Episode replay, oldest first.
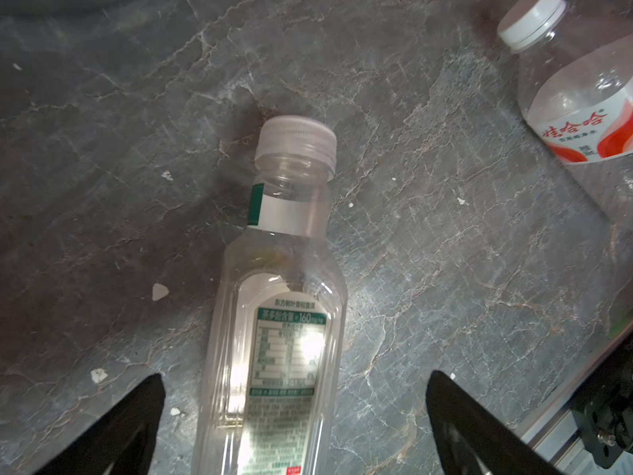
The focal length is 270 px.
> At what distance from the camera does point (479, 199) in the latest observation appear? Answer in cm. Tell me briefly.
Depth: 22.2 cm.
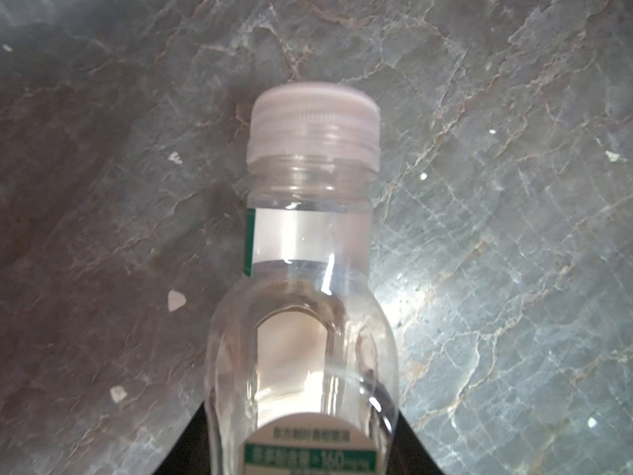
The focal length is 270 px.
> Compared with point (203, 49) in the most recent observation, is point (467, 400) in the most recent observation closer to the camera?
No
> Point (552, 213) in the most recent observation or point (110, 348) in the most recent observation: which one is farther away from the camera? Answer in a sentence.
It would be point (552, 213) in the most recent observation.
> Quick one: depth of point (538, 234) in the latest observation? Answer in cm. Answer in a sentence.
I'd say 13.9 cm.
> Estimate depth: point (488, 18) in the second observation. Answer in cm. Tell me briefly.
Approximately 12.9 cm.
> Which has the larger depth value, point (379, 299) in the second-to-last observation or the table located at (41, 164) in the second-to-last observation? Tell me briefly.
Farther: point (379, 299) in the second-to-last observation
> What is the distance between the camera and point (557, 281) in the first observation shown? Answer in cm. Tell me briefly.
Roughly 25.6 cm.
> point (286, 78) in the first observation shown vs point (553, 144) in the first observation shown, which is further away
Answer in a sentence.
That would be point (553, 144) in the first observation shown.
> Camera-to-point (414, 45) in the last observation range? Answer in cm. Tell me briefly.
12.5 cm.
